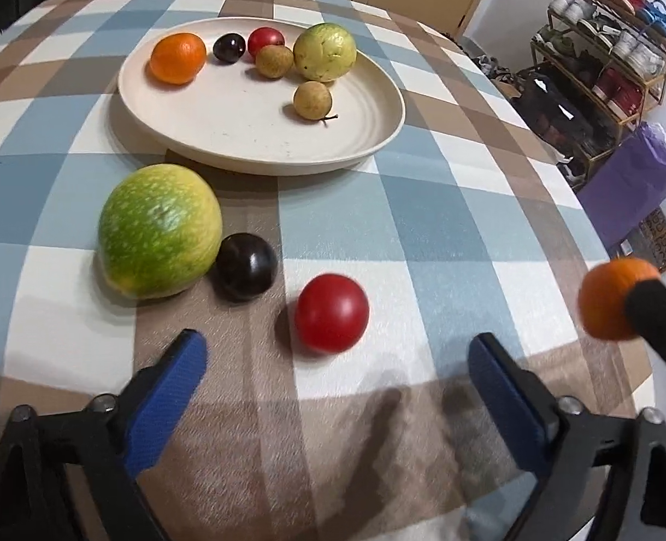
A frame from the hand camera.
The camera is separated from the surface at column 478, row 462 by 15.0cm.
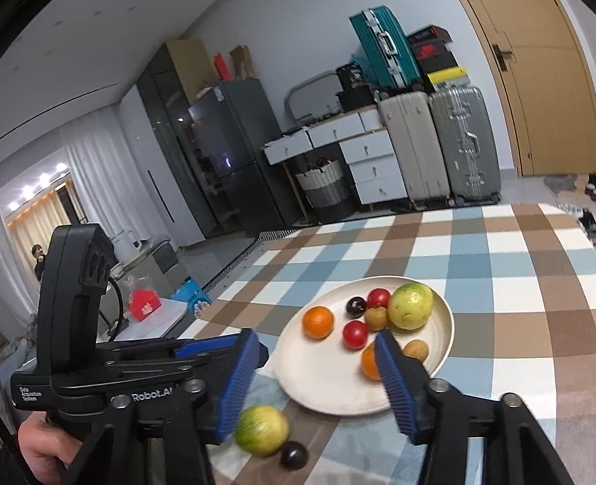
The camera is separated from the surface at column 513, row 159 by 146.7cm.
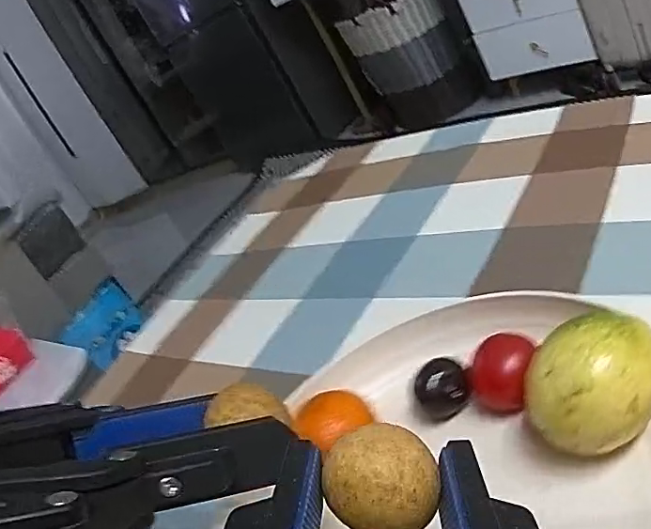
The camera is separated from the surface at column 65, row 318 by 139.7cm.
